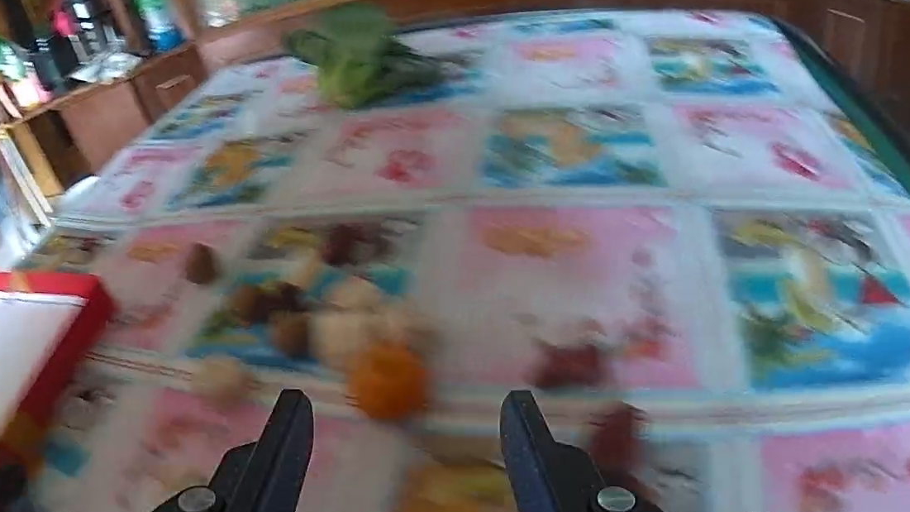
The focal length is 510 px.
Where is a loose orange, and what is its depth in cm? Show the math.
Location: (386, 373)
Edges: (346, 381), (428, 381)
Span in pixels = 428 − 346 = 82 px
Actual span ≈ 3.3 cm
Depth = focal length × actual span / span in pixels = 510 × 3.3 / 82 = 20.5 cm
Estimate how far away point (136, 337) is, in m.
0.290
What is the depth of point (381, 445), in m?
0.198
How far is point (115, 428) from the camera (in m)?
0.233
